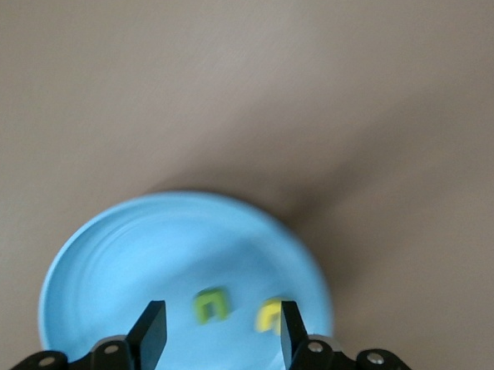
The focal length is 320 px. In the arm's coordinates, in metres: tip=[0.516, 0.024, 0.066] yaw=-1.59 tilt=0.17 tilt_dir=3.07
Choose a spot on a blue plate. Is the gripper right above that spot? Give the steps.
Blue plate: at (205, 253)
Going straight down, the gripper lands at: (229, 258)
Gap right in the picture: about -0.017 m
Gap up in the picture: about 0.004 m
Picture right, in the arm's axes = (cos(yaw), sin(yaw)) = (cos(-1.59), sin(-1.59)) = (-0.019, -1.000)
Picture up, in the arm's axes = (-sin(yaw), cos(yaw)) = (1.000, -0.019)
Move = gap right * picture right + gap up * picture up = -0.017 * (-0.019, -1.000) + 0.004 * (1.000, -0.019) = (0.004, 0.017) m
Goal = tip + move = (0.516, 0.024) + (0.004, 0.017) = (0.520, 0.041) m
Distance to move = sqrt(0.004^2 + 0.017^2) = 0.017 m
Lined up (within 0.02 m)? 0.017 < 0.02, so yes
